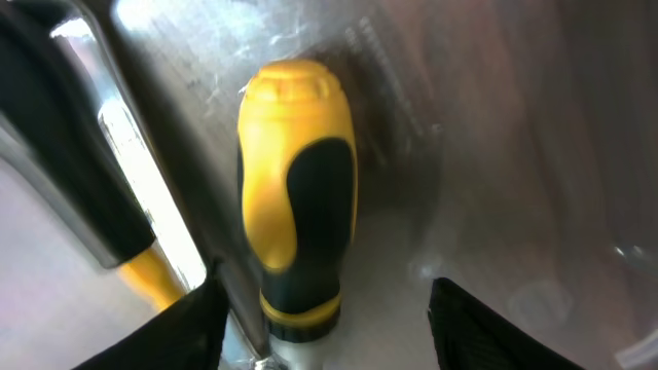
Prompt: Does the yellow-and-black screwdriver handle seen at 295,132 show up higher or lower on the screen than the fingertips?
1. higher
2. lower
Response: 1

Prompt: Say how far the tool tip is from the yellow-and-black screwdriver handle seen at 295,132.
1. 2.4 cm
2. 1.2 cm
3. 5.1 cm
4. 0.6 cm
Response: 3

